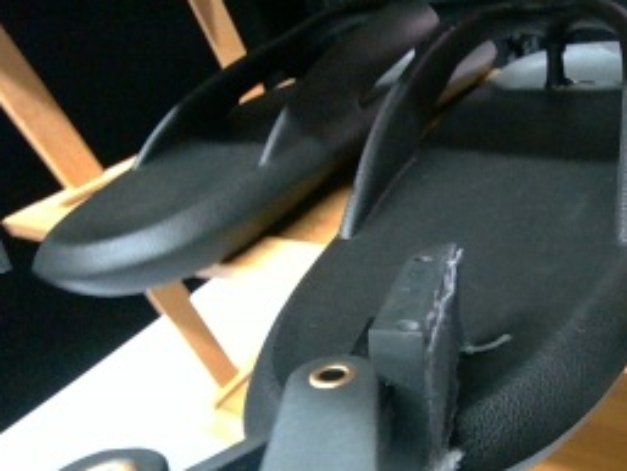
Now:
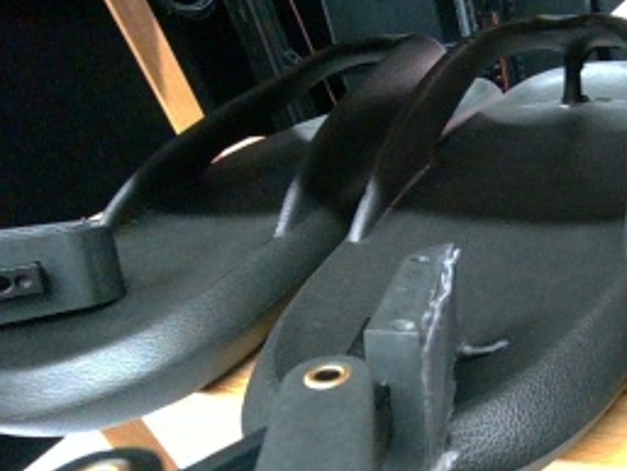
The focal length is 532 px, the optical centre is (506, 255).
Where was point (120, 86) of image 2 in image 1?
[187, 25]
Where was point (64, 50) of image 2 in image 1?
out of view
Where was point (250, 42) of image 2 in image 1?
out of view
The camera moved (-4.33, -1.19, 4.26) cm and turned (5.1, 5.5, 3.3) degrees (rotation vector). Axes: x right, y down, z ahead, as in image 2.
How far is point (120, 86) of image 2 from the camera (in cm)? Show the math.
In image 1: (187, 25)
Lens distortion: small
Corrected for the turn = (187, 25) rotated by (-5.1, -5.5, -3.3) degrees = (113, 87)
Shift in x = 113 - 120 = -7 px, too small to triangulate
Estimated depth ≈ 106.1 cm
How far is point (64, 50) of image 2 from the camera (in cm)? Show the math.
In image 1: out of view, so can't triangulate
Estimated depth ≈ 97.0 cm
